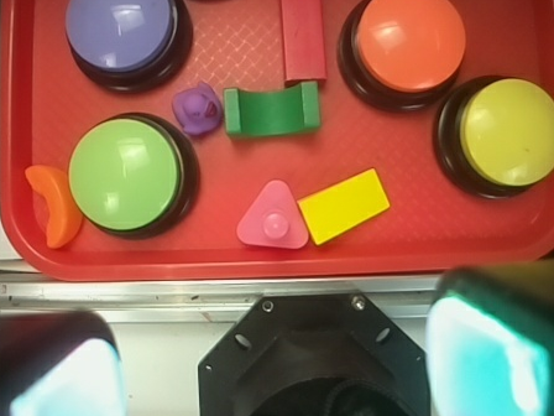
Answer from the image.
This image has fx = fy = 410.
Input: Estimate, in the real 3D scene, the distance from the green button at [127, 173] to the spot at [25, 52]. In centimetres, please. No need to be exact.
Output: 13 cm
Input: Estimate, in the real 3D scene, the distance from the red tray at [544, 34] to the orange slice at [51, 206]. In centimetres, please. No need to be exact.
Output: 38 cm
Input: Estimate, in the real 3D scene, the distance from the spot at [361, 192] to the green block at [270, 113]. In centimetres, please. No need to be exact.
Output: 8 cm
